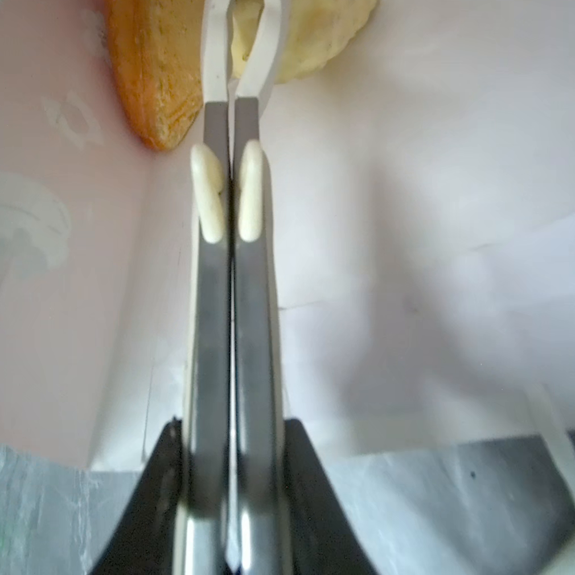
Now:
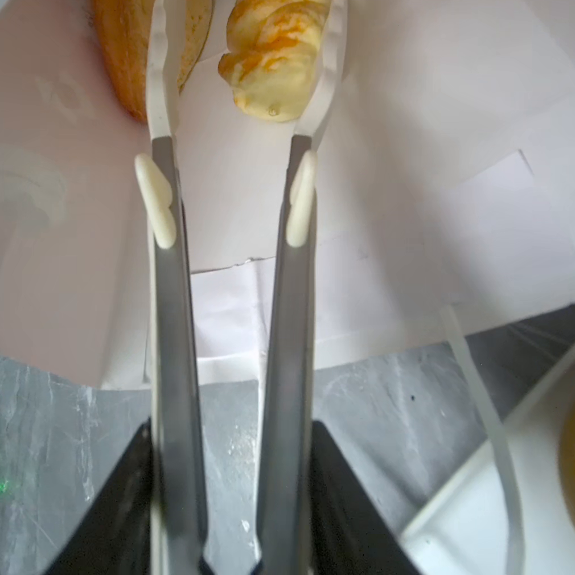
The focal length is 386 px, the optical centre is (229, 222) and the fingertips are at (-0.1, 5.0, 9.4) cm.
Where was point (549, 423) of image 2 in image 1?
out of view
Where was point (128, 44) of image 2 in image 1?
[143, 65]
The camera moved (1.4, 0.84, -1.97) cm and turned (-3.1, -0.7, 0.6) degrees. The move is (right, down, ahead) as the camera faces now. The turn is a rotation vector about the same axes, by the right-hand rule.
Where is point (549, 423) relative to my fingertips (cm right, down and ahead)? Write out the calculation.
Same point in image 1: out of view, so can't triangulate
Depth ~ 13.6 cm
Right of the camera ~ 11.3 cm
Down from the camera ~ 6.7 cm
Offset = (right, down, depth) - fingertips = (11.3, 6.7, 13.6) - (-0.1, 5.0, 9.4) = (11.4, 1.7, 4.2) cm
Would closing now pinch that exact spot? no
